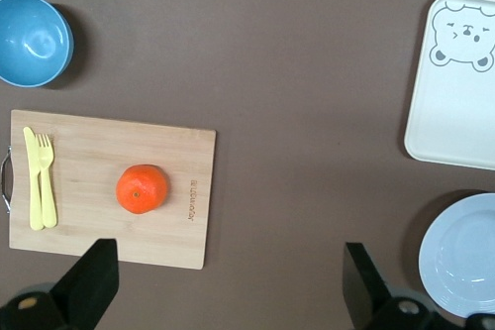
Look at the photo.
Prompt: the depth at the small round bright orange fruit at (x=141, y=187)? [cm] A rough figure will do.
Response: 57

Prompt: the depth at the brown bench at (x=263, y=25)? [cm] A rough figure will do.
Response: 60

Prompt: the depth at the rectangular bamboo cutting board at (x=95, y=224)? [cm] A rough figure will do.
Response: 64

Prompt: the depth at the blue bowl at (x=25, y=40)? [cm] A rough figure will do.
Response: 59

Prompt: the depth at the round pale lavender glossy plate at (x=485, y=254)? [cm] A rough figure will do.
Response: 65

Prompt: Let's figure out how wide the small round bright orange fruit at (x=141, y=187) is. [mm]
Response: 80

